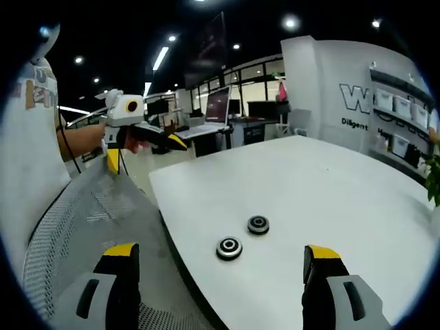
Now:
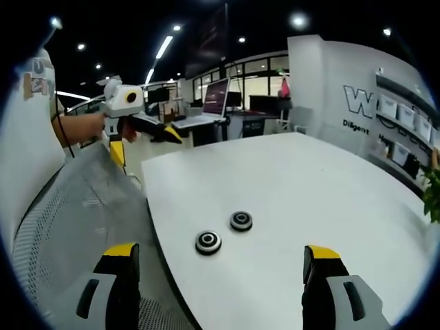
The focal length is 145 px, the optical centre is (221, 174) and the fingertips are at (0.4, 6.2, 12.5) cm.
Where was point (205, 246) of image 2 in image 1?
[227, 252]
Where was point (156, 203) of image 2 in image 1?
[170, 213]
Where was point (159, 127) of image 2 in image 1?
[162, 135]
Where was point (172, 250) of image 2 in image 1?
[194, 258]
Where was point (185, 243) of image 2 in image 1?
[206, 250]
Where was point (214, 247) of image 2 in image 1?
[235, 252]
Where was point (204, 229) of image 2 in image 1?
[224, 236]
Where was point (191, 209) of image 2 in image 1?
[206, 217]
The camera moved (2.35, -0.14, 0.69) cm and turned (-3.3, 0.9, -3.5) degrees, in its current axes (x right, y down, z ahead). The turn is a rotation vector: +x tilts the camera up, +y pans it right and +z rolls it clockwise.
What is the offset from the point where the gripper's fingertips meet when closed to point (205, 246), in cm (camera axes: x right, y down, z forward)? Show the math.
Same point in image 1: (227, 252)
Lens distortion: too large to triangulate
Estimated depth ≈ 20.7 cm
Right of the camera ≈ -2.5 cm
Down from the camera ≈ 11.3 cm
From the fingertips = (right, down, depth) - fingertips = (-2.5, 11.3, 20.7) - (0.4, 6.2, 12.5) = (-2.9, 5.1, 8.2) cm
Between the fingers? no
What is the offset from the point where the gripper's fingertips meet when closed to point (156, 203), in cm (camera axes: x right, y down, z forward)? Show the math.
Same point in image 1: (170, 213)
Lens distortion: too large to triangulate
Estimated depth ≈ 32.4 cm
Right of the camera ≈ -15.9 cm
Down from the camera ≈ 7.0 cm
From the fingertips = (right, down, depth) - fingertips = (-15.9, 7.0, 32.4) - (0.4, 6.2, 12.5) = (-16.3, 0.8, 19.9) cm
Between the fingers? no
